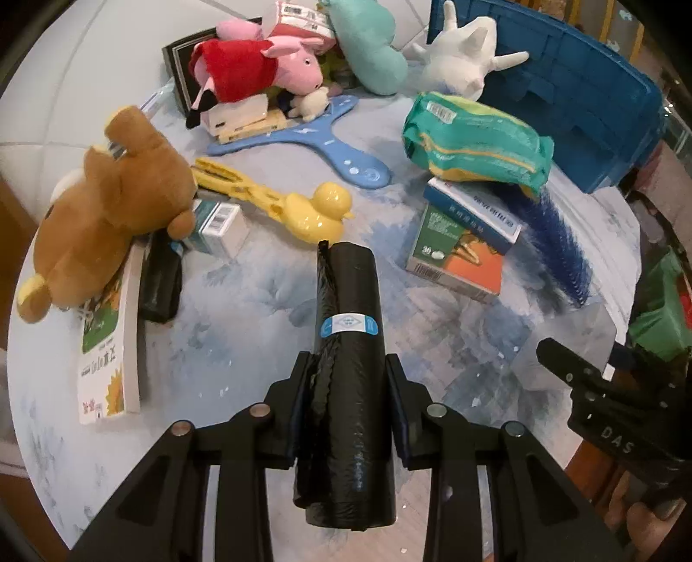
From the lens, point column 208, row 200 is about 20.7 cm away.
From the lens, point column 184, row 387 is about 16.9 cm away.
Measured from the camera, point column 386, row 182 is 26.8 cm away.
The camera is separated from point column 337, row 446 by 7.6 cm.
